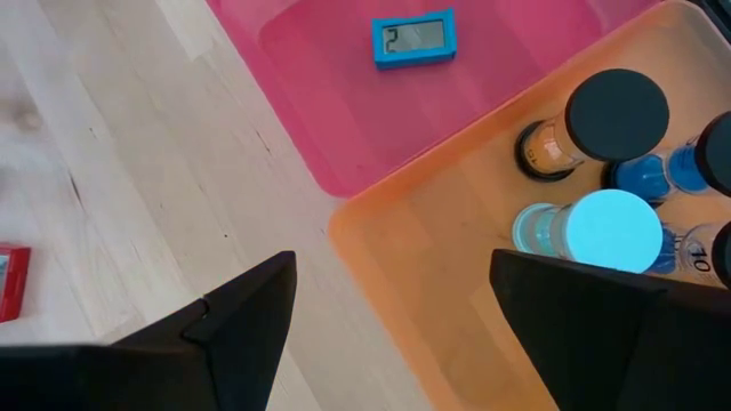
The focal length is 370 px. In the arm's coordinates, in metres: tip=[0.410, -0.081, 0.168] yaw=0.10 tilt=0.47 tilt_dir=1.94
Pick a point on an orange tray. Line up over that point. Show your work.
Orange tray: at (457, 287)
Where the gripper would land: (408, 250)
Gap right in the image ≈ 0.036 m
Gap up in the image ≈ -0.028 m
Image right, in the arm's axes = (cos(yaw), sin(yaw)) = (cos(0.10), sin(0.10)) = (0.995, 0.100)
Image up, in the arm's axes = (-sin(yaw), cos(yaw)) = (-0.100, 0.995)
Move = gap right × image right + gap up × image up = 0.036 × (0.995, 0.100) + (-0.028) × (-0.100, 0.995) = (0.039, -0.024) m
Goal = tip + move = (0.410, -0.081) + (0.039, -0.024) = (0.449, -0.105) m
Length of the move = √(0.039² + (-0.024)²) = 0.046 m
Lined up to begin with (within 0.02 m)? 0.046 ≥ 0.02, so no
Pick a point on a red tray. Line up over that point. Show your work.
Red tray: at (332, 104)
Where the gripper would land: (408, 250)
Gap right in the image ≈ -0.061 m
Gap up in the image ≈ 0.118 m
Image right, in the arm's axes = (cos(yaw), sin(yaw)) = (cos(0.10), sin(0.10)) = (0.995, 0.100)
Image up, in the arm's axes = (-sin(yaw), cos(yaw)) = (-0.100, 0.995)
Move = gap right × image right + gap up × image up = -0.061 × (0.995, 0.100) + 0.118 × (-0.100, 0.995) = (-0.072, 0.111) m
Goal = tip + move = (0.410, -0.081) + (-0.072, 0.111) = (0.338, 0.030) m
Length of the move = √((-0.072)² + 0.111²) = 0.132 m
Lined up to begin with (within 0.02 m)? 0.132 ≥ 0.02, so no
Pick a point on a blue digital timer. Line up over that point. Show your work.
Blue digital timer: at (414, 38)
Where the gripper would land: (408, 250)
Gap right in the image ≈ 0.005 m
Gap up in the image ≈ 0.162 m
Image right, in the arm's axes = (cos(yaw), sin(yaw)) = (cos(0.10), sin(0.10)) = (0.995, 0.100)
Image up, in the arm's axes = (-sin(yaw), cos(yaw)) = (-0.100, 0.995)
Move = gap right × image right + gap up × image up = 0.005 × (0.995, 0.100) + 0.162 × (-0.100, 0.995) = (-0.011, 0.162) m
Goal = tip + move = (0.410, -0.081) + (-0.011, 0.162) = (0.399, 0.081) m
Length of the move = √((-0.011)² + 0.162²) = 0.162 m
Lined up to begin with (within 0.02 m)? 0.162 ≥ 0.02, so no
